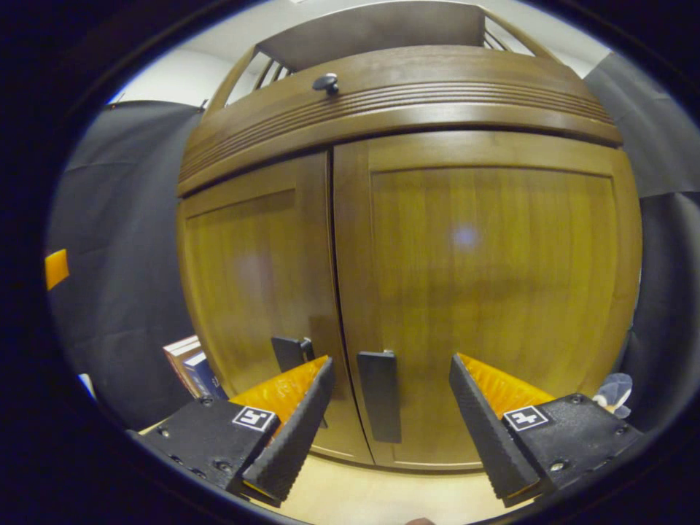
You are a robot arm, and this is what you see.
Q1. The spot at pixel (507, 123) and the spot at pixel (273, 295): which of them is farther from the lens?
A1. The spot at pixel (273, 295) lies farther out.

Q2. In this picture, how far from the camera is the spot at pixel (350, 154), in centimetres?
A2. Roughly 17.5 centimeters.

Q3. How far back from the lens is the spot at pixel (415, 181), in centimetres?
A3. I'd estimate 15.9 centimeters.

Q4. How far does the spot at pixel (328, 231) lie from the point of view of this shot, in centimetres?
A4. 19.0 centimeters, roughly.

